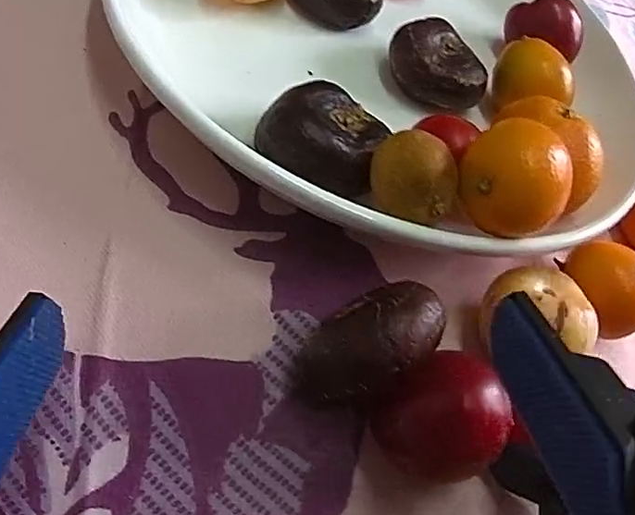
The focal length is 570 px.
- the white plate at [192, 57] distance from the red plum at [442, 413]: 15.3 centimeters
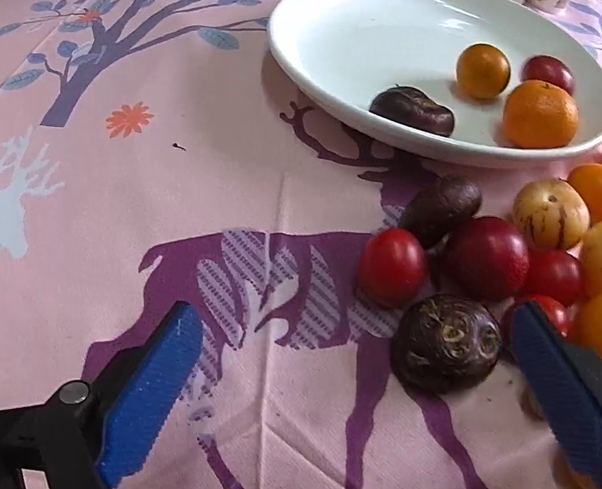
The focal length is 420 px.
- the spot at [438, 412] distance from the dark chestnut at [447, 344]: 3.0 centimeters
